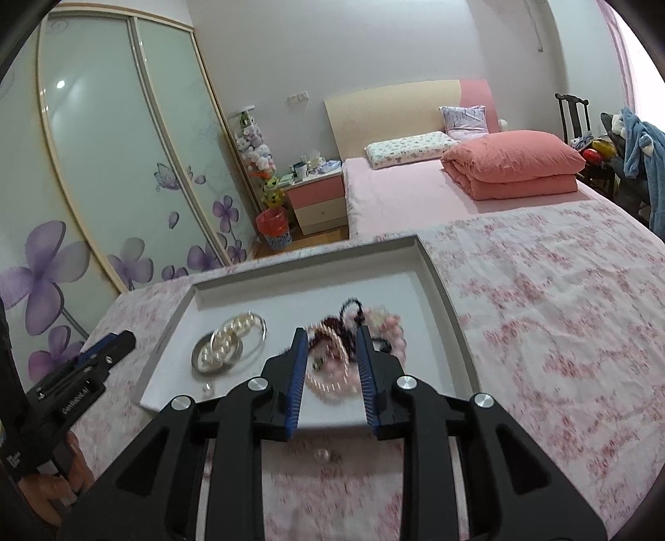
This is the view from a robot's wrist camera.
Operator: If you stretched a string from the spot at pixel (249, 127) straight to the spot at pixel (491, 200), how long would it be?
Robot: They're about 177.2 centimeters apart.
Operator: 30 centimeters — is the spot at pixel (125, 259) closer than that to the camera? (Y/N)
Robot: N
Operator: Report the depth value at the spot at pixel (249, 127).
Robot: The spot at pixel (249, 127) sits about 174.0 centimeters away.
